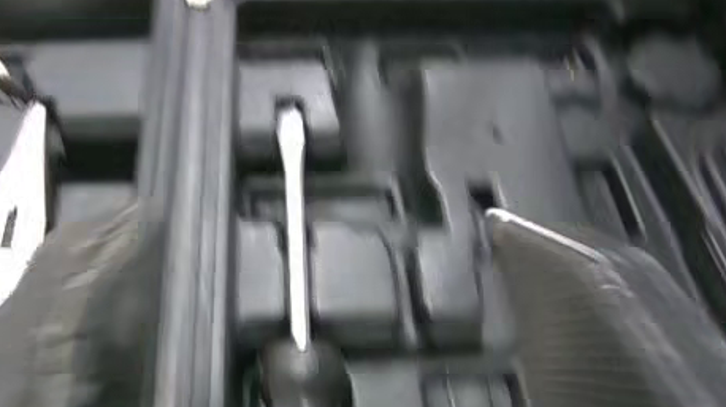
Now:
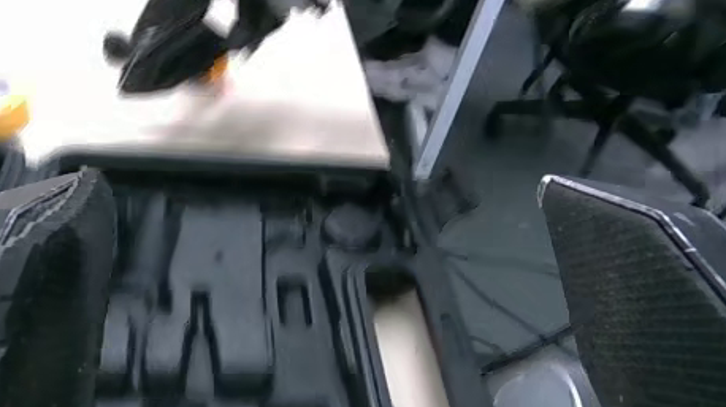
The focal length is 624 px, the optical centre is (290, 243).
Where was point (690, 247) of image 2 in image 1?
on the gripper
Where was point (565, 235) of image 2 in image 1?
on the gripper
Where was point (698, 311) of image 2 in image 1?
on the gripper
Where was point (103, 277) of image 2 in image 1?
on the gripper
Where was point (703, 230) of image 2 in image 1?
on the gripper
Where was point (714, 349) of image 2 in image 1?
on the gripper
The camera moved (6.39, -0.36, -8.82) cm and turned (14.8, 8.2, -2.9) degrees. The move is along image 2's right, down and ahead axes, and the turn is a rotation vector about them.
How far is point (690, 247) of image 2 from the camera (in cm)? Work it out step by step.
Same point in image 1: it moves with the camera, so can't triangulate
Depth by eye ≈ 6.8 cm
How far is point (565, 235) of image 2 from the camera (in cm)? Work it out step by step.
Same point in image 1: it moves with the camera, so can't triangulate
Depth by eye ≈ 9.3 cm
